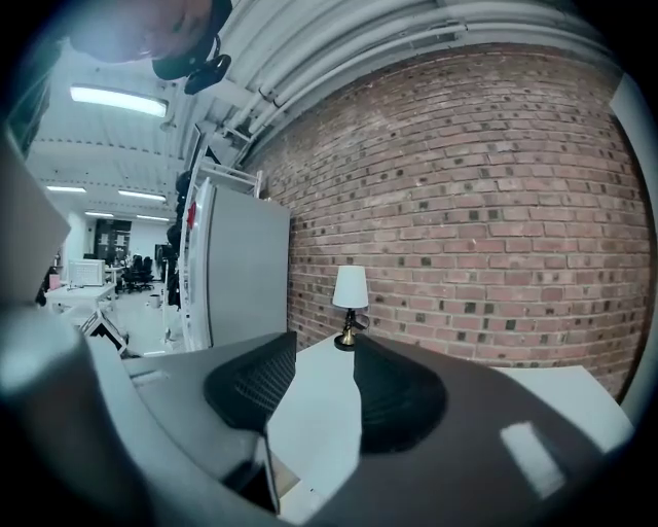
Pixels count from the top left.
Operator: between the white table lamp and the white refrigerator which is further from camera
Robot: The white refrigerator
